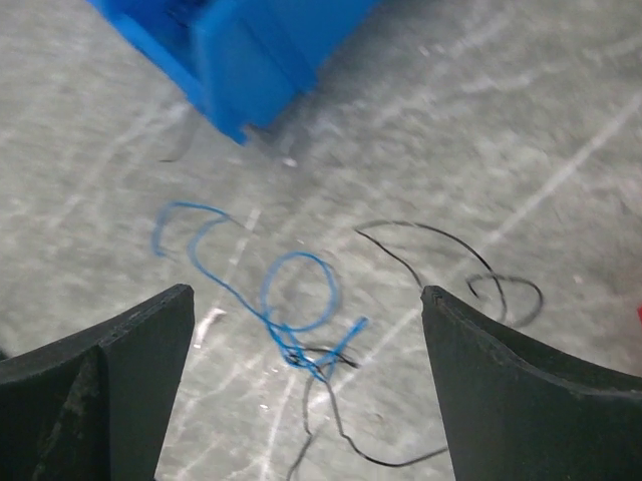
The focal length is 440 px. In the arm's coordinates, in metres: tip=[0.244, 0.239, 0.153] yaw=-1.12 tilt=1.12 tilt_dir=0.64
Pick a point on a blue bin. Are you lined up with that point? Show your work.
Blue bin: pixel (241, 50)
Where the gripper would land if lowered straight down: (395, 311)
Error right in the picture ≈ -0.066 m
Error up in the picture ≈ 0.148 m
Picture right, in the arm's axes = (cos(yaw), sin(yaw)) = (cos(-1.12), sin(-1.12)) = (0.436, -0.900)
Picture up, in the arm's axes = (-sin(yaw), cos(yaw)) = (0.900, 0.436)
Move = error right · picture right + error up · picture up = -0.066 · (0.436, -0.900) + 0.148 · (0.900, 0.436) = (0.104, 0.124) m
Goal = tip + move = (0.244, 0.239) + (0.104, 0.124) = (0.348, 0.363) m
Length of the move = √(0.104² + 0.124²) = 0.162 m
Lined up (within 0.02 m)? 0.162 ≥ 0.02, so no
